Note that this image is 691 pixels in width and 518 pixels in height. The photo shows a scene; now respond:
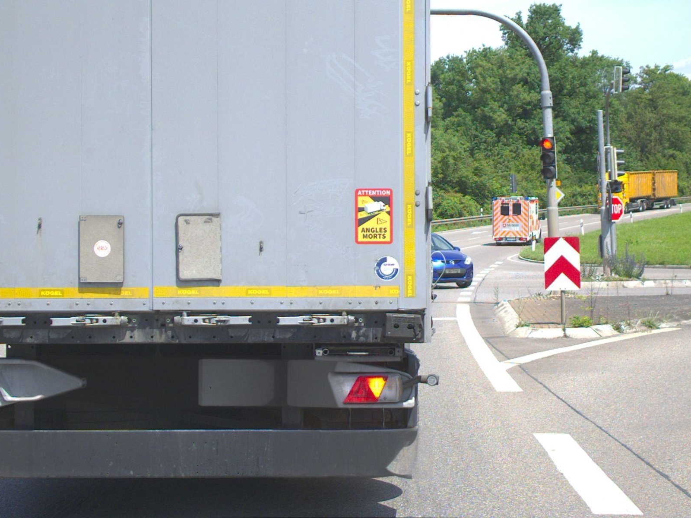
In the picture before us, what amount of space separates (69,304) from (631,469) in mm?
4219

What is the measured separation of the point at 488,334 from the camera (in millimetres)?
21368

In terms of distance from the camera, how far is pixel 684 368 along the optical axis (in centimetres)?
1609

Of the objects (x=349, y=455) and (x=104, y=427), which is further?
(x=104, y=427)

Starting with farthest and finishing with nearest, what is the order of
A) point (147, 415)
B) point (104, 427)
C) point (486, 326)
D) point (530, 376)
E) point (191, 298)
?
point (486, 326) > point (530, 376) > point (104, 427) > point (147, 415) > point (191, 298)

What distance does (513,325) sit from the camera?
23155 millimetres

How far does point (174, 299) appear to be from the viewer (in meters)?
6.67

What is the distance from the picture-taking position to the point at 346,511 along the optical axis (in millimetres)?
7197

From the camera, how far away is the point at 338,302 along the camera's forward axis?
665cm

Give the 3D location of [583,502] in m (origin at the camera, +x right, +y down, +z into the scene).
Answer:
(1.33, 1.36, 8.31)

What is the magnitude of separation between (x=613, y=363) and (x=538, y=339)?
377cm

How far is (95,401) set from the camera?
6877mm

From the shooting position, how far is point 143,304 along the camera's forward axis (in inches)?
263

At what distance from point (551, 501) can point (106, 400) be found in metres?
2.78

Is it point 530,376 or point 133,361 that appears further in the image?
point 530,376

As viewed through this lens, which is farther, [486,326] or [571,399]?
[486,326]

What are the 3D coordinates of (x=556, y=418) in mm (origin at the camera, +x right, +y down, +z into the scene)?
(1707, 1286, 12004)

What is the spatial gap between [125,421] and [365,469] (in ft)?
4.98

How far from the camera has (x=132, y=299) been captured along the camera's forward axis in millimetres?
6690

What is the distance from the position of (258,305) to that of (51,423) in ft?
4.51

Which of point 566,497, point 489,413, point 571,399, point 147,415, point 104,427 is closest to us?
point 147,415

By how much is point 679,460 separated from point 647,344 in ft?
31.0

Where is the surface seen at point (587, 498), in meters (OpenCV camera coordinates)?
(1.36, 1.34, 8.33)
